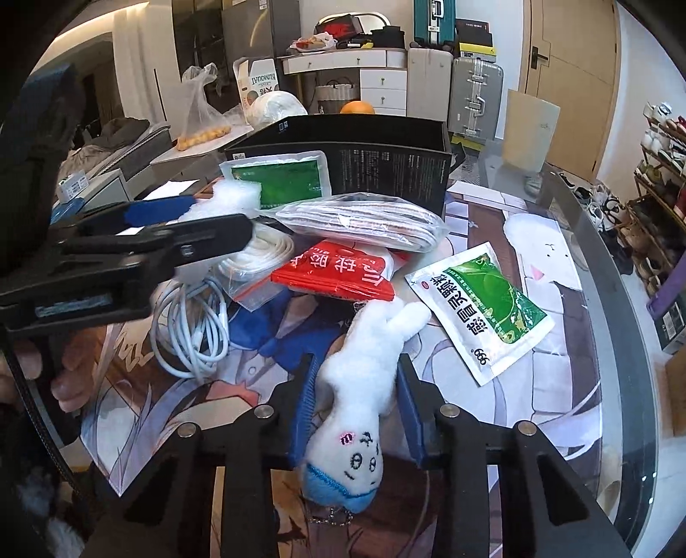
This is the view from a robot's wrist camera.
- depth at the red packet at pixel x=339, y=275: 133 mm
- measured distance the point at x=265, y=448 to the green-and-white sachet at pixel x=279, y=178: 169 mm
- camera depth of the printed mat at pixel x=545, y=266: 180 mm
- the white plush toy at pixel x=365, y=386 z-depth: 99 mm
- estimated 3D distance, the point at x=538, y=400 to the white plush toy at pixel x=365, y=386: 102 mm
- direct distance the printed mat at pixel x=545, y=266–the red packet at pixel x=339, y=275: 176 mm
